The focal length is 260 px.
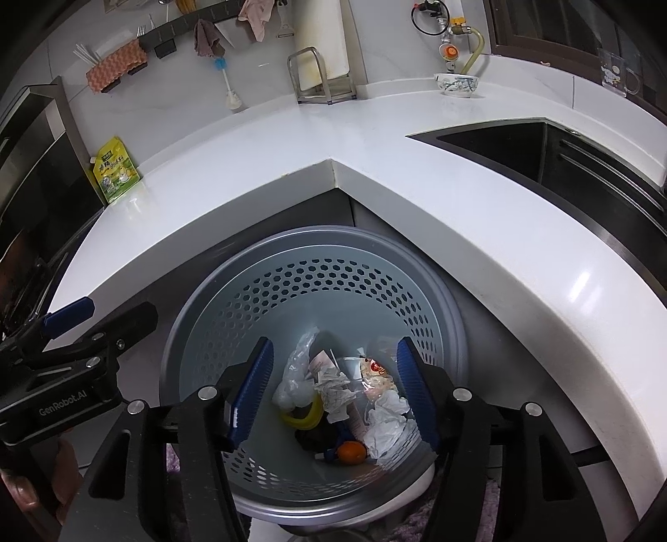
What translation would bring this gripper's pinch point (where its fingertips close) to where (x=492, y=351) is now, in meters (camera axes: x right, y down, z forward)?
(0.112, 0.011, 0.025)

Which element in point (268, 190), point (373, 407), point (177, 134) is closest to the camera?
point (268, 190)

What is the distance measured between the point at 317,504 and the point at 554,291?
178 mm

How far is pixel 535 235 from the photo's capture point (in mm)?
118

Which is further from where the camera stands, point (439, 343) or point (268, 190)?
point (268, 190)

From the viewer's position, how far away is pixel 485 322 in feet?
0.516

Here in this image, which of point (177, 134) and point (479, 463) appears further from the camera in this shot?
point (177, 134)

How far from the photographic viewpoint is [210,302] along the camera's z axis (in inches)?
10.11

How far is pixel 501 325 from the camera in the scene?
0.140 meters

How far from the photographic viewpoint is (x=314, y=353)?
0.373 metres

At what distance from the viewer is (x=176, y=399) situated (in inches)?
7.21

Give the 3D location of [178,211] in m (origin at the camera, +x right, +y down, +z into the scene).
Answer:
(-0.179, -0.084, 0.246)

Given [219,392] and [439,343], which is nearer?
[219,392]

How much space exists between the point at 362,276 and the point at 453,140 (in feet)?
0.666

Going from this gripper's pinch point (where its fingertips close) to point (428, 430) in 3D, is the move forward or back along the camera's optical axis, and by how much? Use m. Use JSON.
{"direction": "back", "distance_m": 0.060}

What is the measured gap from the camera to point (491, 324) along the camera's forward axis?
0.152 meters

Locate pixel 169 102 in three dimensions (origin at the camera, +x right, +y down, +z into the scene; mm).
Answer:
(-467, -517, 474)

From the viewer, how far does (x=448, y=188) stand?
6.44 inches

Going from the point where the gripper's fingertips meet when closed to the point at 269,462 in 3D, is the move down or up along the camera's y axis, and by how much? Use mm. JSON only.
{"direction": "down", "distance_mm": 164}

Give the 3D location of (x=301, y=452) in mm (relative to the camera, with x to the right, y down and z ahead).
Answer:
(-50, 253, 326)

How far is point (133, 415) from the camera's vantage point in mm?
53

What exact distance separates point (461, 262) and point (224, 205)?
0.685ft

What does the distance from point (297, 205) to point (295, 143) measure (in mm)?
110

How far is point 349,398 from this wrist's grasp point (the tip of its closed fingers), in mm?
265

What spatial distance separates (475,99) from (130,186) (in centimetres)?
95.4

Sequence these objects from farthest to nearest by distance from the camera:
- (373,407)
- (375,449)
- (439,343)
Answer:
(373,407) > (375,449) > (439,343)

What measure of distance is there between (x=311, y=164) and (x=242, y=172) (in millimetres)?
94
